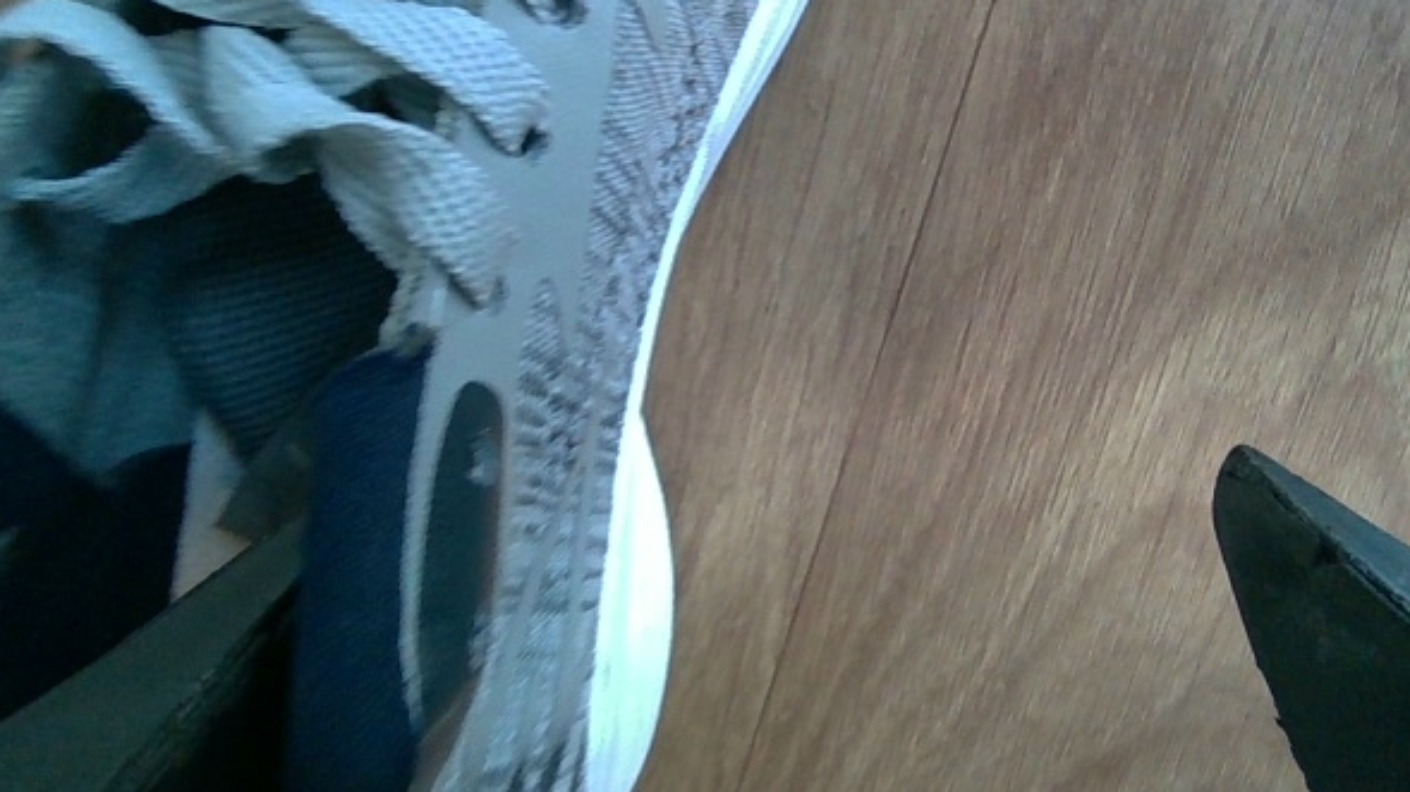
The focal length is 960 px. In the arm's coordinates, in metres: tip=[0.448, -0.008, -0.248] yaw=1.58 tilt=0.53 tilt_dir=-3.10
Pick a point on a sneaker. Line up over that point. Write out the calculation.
Sneaker: pixel (602, 151)
Spot straight below the gripper: (791, 381)
Gap right in the picture ≈ -0.022 m
Gap up in the picture ≈ 0.032 m
Picture right, in the arm's axes = (cos(yaw), sin(yaw)) = (cos(1.58), sin(1.58)) = (-0.009, 1.000)
Picture up, in the arm's axes = (-sin(yaw), cos(yaw)) = (-1.000, -0.009)
Move = gap right × picture right + gap up × picture up = -0.022 × (-0.009, 1.000) + 0.032 × (-1.000, -0.009) = (-0.032, -0.022) m
Goal = tip + move = (0.448, -0.008) + (-0.032, -0.022) = (0.416, -0.030) m
Length of the move = √((-0.032)² + (-0.022)²) = 0.039 m
Lined up before moving (within 0.02 m)? 0.039 ≥ 0.02, so no
